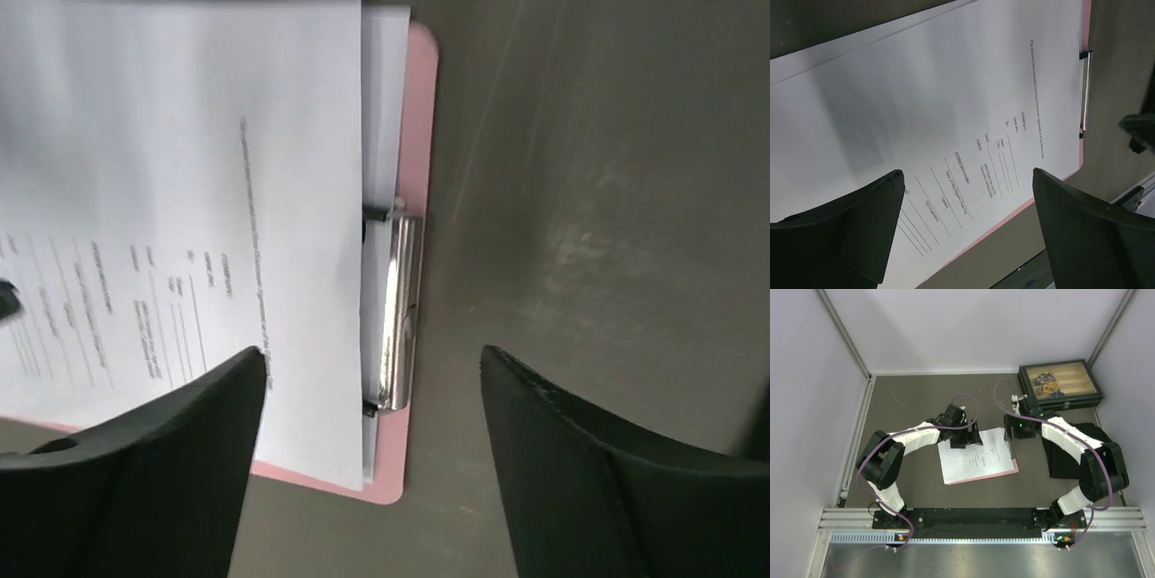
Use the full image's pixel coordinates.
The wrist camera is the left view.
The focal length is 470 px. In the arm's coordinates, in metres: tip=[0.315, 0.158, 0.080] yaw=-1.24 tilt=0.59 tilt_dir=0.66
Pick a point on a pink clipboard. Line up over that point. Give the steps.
Pink clipboard: at (418, 72)
Going straight down, the gripper lands at: (405, 293)
Offset right in the image ≈ 0.003 m
Offset up in the image ≈ 0.089 m
Image right, in the arm's axes = (cos(yaw), sin(yaw)) = (cos(-1.24), sin(-1.24)) = (0.325, -0.946)
Image up, in the arm's axes = (-sin(yaw), cos(yaw)) = (0.946, 0.325)
Move = offset right × image right + offset up × image up = 0.003 × (0.325, -0.946) + 0.089 × (0.946, 0.325) = (0.085, 0.026) m
New position = tip + move = (0.315, 0.158) + (0.085, 0.026) = (0.400, 0.184) m
Length of the move = √(0.085² + 0.026²) = 0.089 m
Lined up to begin with (within 0.02 m)? 0.089 ≥ 0.02, so no
